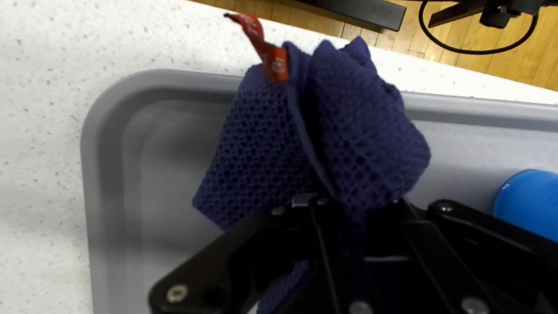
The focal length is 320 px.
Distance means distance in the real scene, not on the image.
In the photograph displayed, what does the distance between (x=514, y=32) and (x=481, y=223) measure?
50.39 inches

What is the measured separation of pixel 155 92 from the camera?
0.665ft

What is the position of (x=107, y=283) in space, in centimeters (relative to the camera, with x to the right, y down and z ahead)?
(-12.9, 9.6, 23.5)

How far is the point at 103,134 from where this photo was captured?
206mm

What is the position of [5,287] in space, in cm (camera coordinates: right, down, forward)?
(-21.5, 10.4, 24.8)

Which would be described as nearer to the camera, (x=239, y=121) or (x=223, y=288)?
(x=223, y=288)

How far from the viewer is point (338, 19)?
40.05 inches

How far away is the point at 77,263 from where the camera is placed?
246 millimetres

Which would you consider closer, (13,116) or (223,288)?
(223,288)

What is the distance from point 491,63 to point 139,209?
1.273 m

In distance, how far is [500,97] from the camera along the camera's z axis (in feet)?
0.754

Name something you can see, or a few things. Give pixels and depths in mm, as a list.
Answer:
- plank floor [523,66]: 1131 mm
- tray [172,152]: 225 mm

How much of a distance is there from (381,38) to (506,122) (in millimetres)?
931

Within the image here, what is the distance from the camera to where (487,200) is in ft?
0.823

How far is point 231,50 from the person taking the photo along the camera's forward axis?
211 mm

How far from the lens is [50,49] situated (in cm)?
20.4

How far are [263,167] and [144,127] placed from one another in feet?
0.369

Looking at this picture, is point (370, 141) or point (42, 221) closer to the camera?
point (370, 141)
